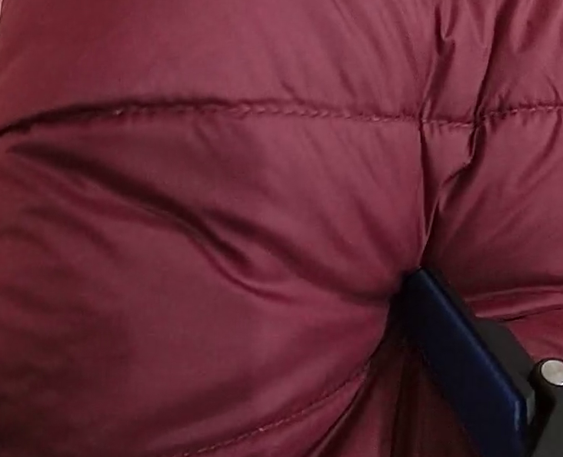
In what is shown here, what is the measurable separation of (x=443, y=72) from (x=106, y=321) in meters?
0.092

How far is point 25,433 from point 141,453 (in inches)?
0.86

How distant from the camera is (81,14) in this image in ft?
0.240

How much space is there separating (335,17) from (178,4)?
0.032 metres

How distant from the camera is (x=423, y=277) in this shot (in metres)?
0.111

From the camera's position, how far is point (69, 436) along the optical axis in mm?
72

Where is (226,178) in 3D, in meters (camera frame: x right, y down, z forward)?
(-0.009, -0.008, 0.076)

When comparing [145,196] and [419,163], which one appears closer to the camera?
[145,196]

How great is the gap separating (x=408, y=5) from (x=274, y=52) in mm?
41

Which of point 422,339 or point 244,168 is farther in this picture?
point 422,339

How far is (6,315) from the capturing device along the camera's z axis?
0.075m

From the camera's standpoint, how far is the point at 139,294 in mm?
73

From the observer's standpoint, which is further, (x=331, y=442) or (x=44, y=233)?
(x=331, y=442)

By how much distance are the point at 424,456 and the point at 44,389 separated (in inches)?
3.21

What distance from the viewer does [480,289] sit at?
0.119 metres

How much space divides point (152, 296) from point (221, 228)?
0.016 m

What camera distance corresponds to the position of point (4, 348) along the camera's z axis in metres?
0.074

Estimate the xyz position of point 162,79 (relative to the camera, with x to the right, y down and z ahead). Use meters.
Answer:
(-0.019, -0.024, 0.073)

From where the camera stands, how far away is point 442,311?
0.331ft

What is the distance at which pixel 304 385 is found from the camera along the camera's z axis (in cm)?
9.2

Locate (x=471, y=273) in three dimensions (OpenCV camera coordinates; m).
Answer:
(0.050, 0.013, 0.118)
